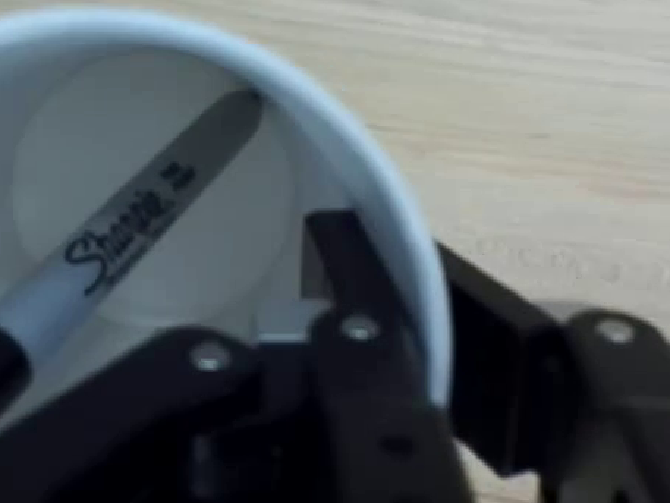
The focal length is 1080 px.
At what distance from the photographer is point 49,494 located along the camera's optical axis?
9.6 cm

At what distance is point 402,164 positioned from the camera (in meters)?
0.34

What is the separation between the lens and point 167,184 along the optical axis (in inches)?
7.50

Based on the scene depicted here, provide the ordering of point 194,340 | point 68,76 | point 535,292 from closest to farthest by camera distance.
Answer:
point 194,340
point 68,76
point 535,292

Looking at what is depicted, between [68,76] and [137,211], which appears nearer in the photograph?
[137,211]

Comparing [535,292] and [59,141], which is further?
[535,292]

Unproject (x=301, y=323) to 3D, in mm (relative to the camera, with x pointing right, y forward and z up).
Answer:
(-5, 137, -9)

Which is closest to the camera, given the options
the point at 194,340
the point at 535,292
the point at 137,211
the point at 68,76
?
the point at 194,340

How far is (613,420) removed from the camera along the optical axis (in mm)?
110

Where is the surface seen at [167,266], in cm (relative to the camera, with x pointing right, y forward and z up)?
(-3.9, 24.7, -0.3)

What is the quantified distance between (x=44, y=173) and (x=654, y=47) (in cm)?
19.0

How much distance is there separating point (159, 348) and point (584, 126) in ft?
0.79

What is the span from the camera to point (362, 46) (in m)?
0.32

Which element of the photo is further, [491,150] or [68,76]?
[491,150]

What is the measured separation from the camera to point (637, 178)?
1.123 feet

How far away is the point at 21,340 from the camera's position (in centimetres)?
14.8

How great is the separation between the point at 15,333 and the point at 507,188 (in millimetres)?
218

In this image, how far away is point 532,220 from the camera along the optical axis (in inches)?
13.58

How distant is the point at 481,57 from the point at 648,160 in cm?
6.0

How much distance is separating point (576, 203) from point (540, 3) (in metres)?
0.06

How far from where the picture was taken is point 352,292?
0.466 feet

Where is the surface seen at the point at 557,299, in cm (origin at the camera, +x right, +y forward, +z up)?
(6.9, 35.5, -1.5)
